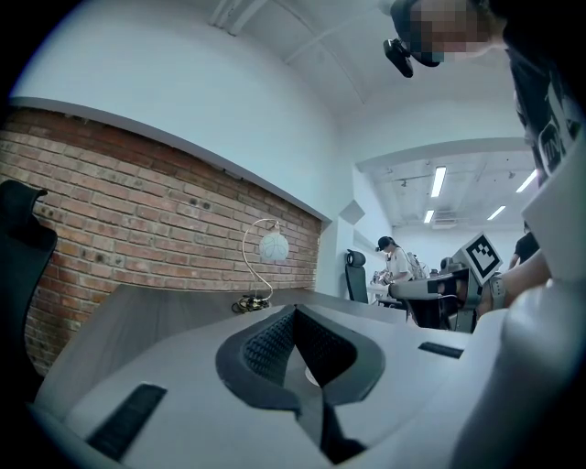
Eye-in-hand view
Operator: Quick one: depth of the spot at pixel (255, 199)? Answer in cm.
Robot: 88.2
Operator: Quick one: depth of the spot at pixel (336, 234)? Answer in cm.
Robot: 129.0
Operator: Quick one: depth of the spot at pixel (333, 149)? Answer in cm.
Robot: 150.7
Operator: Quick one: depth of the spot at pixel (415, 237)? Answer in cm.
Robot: 452.2
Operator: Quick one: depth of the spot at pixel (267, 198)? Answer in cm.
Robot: 95.8
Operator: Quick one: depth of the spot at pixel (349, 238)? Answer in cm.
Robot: 146.8
